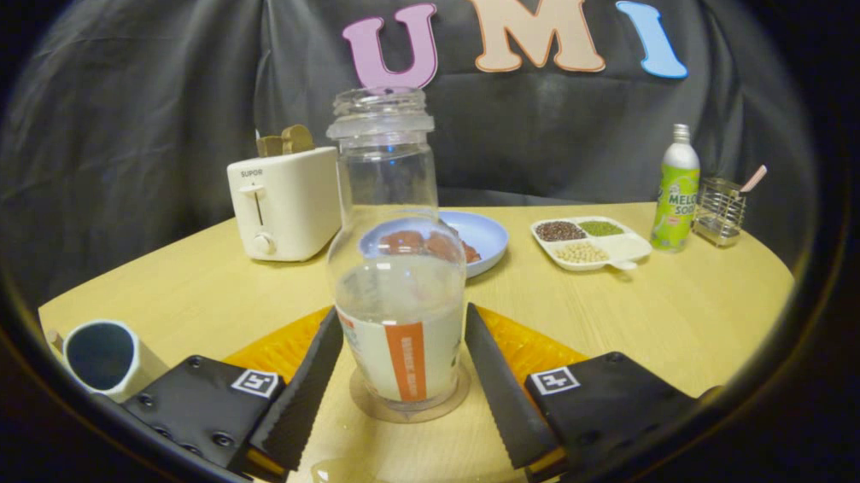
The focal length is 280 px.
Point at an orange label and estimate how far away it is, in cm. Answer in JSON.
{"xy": [401, 334], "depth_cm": 9.7}
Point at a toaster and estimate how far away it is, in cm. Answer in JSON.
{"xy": [284, 185], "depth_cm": 33.1}
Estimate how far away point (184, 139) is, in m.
0.572
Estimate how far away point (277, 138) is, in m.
0.398
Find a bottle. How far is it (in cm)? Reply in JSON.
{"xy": [394, 252], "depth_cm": 9.9}
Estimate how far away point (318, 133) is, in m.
0.813
